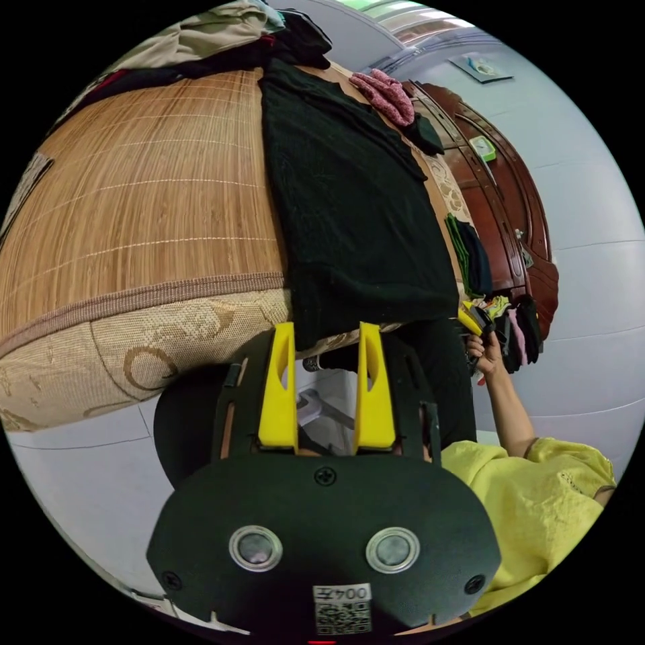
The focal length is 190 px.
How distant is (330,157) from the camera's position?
0.764ft

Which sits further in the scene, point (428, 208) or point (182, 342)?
point (428, 208)

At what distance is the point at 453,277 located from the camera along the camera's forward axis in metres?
0.515

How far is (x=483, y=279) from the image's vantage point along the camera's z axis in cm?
68.0

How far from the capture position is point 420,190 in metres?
0.463

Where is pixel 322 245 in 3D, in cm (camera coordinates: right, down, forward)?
(-0.3, -9.7, 21.1)

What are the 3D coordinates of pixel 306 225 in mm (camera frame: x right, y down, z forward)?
(-21, -119, 200)

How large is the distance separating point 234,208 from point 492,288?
3.889 feet

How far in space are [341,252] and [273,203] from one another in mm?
103

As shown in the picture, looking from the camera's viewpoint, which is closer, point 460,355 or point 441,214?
point 460,355

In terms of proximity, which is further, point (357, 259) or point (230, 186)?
point (357, 259)

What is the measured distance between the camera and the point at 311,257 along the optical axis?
7.84 inches

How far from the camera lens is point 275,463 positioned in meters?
0.048

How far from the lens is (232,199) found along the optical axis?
155 mm

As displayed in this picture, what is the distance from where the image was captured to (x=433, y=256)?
0.435 m

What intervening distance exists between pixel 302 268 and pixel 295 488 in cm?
18.4

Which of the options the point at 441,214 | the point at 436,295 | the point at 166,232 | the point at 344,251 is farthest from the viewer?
the point at 441,214

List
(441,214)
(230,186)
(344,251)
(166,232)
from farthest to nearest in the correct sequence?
(441,214) → (344,251) → (230,186) → (166,232)

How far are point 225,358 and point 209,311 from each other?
0.157 ft

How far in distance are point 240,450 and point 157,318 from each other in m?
0.126

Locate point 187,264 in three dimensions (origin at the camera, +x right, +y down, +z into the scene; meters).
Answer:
(-0.114, -0.053, 0.128)

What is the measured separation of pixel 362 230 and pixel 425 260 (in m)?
0.230

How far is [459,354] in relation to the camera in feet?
1.309
